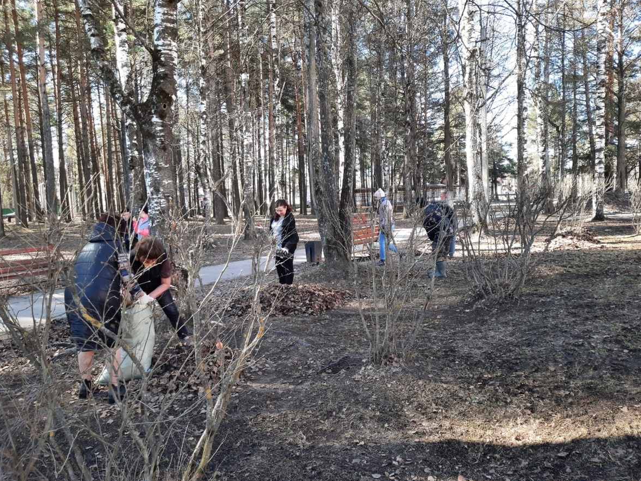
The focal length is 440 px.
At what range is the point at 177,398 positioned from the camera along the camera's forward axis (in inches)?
143

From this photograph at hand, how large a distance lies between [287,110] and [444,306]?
2147cm

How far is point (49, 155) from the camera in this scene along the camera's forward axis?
15.4m

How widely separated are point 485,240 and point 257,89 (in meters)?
14.4

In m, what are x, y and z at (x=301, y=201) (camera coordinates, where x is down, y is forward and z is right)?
(-2.32, 26.42, -1.15)

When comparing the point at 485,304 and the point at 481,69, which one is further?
the point at 485,304

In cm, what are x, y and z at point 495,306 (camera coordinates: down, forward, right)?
(84, 557, 222)

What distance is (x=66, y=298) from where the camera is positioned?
306 cm

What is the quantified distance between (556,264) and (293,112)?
68.3ft

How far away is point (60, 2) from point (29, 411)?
16.9 metres

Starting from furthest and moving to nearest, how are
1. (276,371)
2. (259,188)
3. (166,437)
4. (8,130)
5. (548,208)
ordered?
(259,188), (8,130), (548,208), (276,371), (166,437)

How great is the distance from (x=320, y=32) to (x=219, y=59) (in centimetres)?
929

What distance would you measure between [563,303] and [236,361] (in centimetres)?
439

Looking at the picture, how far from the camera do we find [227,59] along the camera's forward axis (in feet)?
44.1

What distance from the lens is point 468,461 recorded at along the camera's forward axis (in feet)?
9.14

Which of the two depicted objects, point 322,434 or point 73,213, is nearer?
point 73,213

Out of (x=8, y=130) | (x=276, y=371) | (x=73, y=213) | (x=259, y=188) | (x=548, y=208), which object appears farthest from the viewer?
(x=259, y=188)

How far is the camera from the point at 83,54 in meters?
16.0

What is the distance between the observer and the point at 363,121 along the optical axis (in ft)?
84.1

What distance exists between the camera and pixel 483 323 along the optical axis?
510cm

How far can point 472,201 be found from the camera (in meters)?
5.54

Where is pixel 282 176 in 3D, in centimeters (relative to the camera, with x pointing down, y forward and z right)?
(-323, 2211, -193)

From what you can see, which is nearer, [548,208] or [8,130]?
[548,208]
